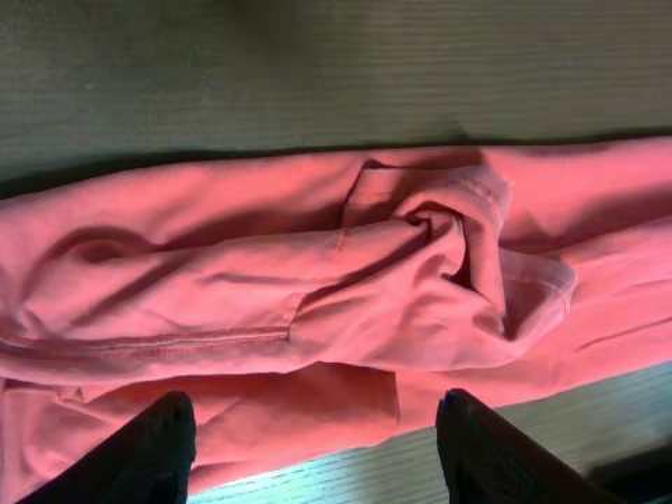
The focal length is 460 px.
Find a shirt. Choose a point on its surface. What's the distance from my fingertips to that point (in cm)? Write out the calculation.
Where the fingertips would meet: at (313, 413), depth ~ 9.5 cm
Shirt: at (216, 293), depth ~ 20.0 cm
Ahead = object depth - fingertip depth = 20.0 - 9.5 = 10.5 cm
Right of the fingertips ~ -4.4 cm
Down from the fingertips ~ -1.6 cm
Distance = sqrt(ahead**2 + right**2 + down**2) = sqrt(10.5**2 + (-4.4)**2 + (-1.6)**2) = 11.5 cm
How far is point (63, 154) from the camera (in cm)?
19.9
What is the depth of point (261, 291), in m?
0.206
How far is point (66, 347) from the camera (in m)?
0.194
